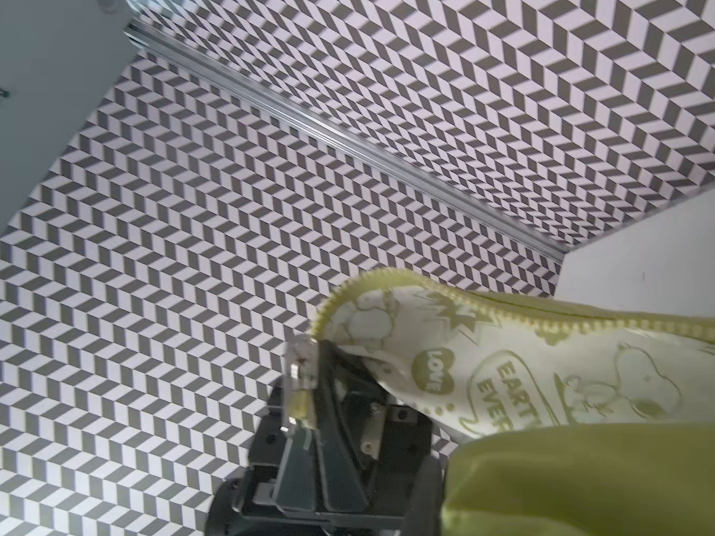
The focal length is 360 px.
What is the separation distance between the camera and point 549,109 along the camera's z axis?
1.584 ft

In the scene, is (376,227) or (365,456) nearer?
(365,456)

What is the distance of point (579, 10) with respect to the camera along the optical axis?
0.352 m

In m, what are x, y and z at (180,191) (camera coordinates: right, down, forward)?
(-0.339, -0.142, 0.789)

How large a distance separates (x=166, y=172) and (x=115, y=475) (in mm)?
520

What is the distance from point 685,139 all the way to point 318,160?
658 mm

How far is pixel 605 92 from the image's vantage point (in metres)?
0.416

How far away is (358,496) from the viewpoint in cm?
20.1

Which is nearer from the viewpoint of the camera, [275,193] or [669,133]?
[669,133]

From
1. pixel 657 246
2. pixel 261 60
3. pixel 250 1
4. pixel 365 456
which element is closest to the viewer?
pixel 365 456

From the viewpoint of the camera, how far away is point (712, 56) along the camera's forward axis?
1.033 feet

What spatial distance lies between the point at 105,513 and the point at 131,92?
2.403 ft

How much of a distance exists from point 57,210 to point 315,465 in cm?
80.4

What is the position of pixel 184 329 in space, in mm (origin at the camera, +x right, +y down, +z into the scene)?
(-312, 110, 744)

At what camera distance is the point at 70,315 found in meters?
0.748

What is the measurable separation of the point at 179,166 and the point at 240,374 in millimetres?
411

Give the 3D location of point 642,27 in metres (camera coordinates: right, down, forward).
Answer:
(0.309, -0.248, 0.331)

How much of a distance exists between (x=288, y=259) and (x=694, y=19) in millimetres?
701

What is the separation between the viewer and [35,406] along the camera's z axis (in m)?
0.722

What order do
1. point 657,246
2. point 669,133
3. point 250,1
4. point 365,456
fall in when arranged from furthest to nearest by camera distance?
point 250,1
point 657,246
point 669,133
point 365,456

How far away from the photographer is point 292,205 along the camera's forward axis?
2.582 ft

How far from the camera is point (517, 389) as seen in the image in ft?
0.546

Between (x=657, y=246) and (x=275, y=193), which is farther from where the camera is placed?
(x=275, y=193)
